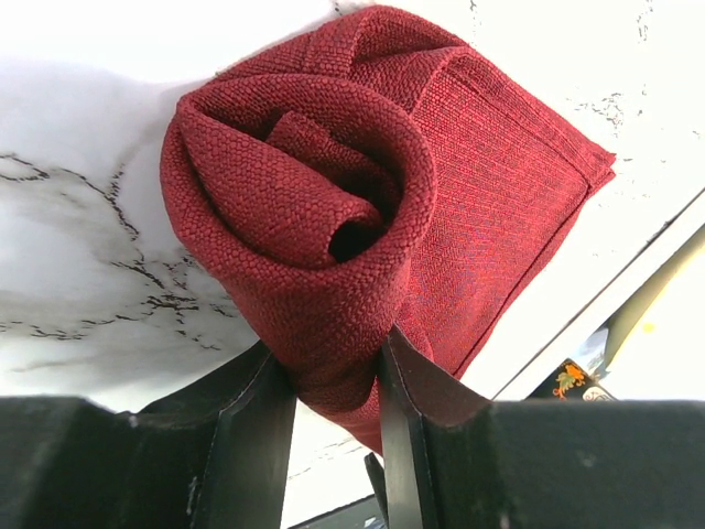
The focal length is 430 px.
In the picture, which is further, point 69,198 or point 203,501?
point 69,198

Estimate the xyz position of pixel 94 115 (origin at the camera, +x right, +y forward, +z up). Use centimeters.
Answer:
(-4.8, 7.9, 2.9)

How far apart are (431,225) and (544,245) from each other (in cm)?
10.2

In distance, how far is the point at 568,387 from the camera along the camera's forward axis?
1.252 feet

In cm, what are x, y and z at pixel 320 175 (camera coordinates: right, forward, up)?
(-0.7, 8.9, 1.9)

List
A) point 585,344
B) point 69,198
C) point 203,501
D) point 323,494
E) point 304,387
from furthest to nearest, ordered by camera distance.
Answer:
point 585,344 > point 323,494 > point 304,387 > point 69,198 > point 203,501

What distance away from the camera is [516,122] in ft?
0.482

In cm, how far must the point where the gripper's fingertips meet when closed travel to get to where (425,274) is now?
4.5

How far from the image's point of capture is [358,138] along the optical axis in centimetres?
9.3

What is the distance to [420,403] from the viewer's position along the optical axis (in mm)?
75

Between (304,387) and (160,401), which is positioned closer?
(160,401)

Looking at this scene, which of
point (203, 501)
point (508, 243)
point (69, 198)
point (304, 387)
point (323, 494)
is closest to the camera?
point (203, 501)

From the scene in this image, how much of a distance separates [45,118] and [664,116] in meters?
0.265

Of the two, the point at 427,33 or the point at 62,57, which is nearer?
the point at 62,57

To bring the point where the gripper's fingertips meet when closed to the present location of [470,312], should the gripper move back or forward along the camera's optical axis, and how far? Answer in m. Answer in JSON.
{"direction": "forward", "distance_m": 0.073}

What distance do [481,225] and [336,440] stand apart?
0.479 ft

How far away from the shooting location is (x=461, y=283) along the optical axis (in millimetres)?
195

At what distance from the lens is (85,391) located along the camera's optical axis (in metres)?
0.119

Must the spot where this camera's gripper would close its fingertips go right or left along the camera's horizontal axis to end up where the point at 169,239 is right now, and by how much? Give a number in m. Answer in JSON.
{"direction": "left", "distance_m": 0.039}

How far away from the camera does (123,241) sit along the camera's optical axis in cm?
9.8

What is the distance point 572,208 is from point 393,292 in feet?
0.512

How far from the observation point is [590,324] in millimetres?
370

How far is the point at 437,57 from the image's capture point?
0.346ft

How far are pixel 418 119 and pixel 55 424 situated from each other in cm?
10.9

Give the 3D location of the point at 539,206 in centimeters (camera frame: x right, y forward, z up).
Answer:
(8.4, 19.5, 2.9)

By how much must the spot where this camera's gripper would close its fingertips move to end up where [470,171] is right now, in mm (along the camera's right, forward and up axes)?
(46, 0, 53)

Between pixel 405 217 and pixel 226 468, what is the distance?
0.057m
